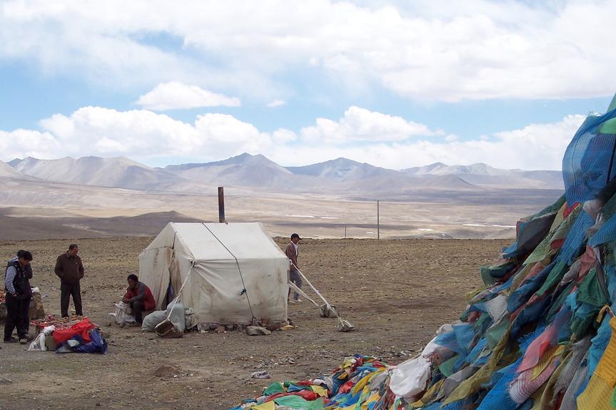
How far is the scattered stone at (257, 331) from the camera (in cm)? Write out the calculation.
Edges: (244, 330), (270, 330)
True size ≈ 37.6 cm
Apparent size = 270 - 244 = 26 px
Focal length ≈ 810 px
Distance from the camera = focal length * true size / apparent size = 810 * 37.6 / 26 = 1171.4 cm
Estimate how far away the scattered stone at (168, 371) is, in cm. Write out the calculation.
Edges: (154, 371), (180, 372)
True size ≈ 30.7 cm
Apparent size = sqrt((180 - 154)^2 + (372 - 371)^2) = 26 px
Distance from the camera = focal length * true size / apparent size = 810 * 30.7 / 26 = 956.4 cm
